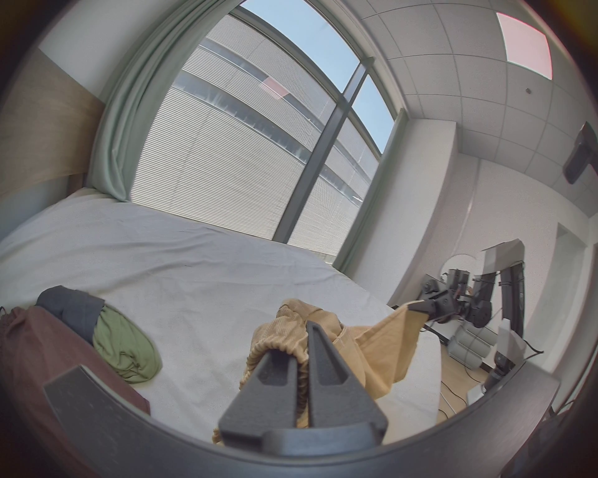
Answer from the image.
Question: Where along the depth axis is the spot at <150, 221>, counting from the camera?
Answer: 623 millimetres

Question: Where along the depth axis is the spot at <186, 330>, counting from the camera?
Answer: 277 millimetres

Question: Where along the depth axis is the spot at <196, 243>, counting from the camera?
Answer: 682 millimetres

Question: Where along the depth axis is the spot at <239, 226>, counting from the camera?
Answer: 1332 millimetres

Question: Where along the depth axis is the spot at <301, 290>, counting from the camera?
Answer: 743 millimetres

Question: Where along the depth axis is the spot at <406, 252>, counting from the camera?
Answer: 1727 millimetres

